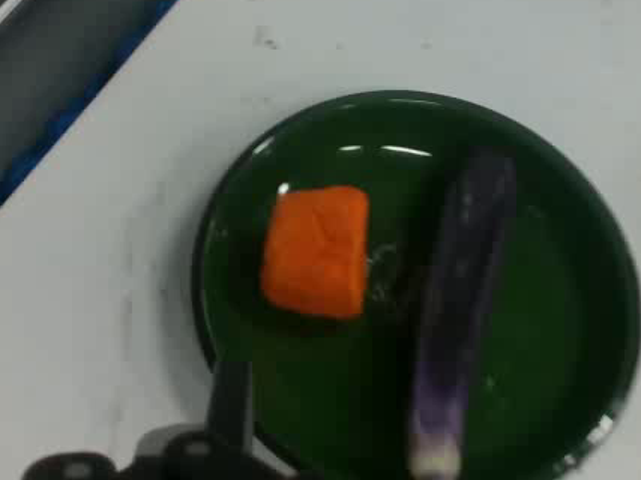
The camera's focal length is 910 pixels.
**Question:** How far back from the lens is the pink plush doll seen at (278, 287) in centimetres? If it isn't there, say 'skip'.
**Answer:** skip

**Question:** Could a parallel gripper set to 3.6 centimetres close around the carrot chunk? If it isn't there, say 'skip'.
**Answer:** No

